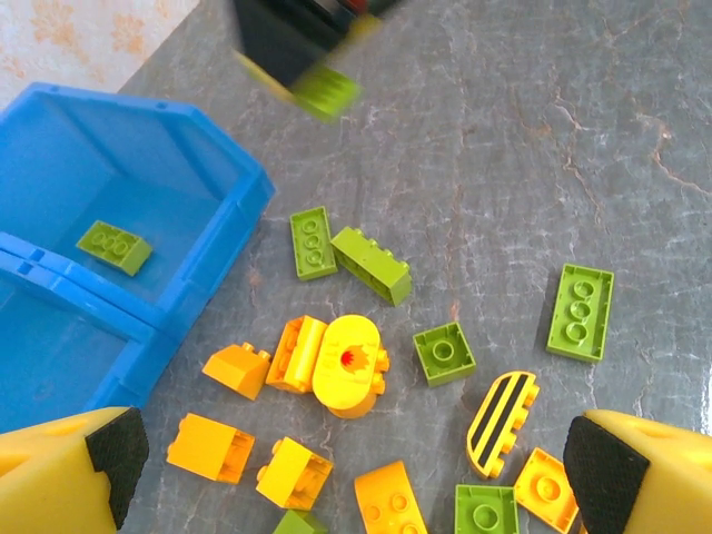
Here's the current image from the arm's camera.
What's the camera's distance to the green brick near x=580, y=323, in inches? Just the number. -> 11.1
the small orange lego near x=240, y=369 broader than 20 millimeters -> yes
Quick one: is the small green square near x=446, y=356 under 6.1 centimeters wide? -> yes
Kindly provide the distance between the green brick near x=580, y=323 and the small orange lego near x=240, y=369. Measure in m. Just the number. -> 0.226
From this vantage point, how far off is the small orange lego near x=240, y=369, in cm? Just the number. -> 29.7
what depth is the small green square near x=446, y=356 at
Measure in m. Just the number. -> 0.291
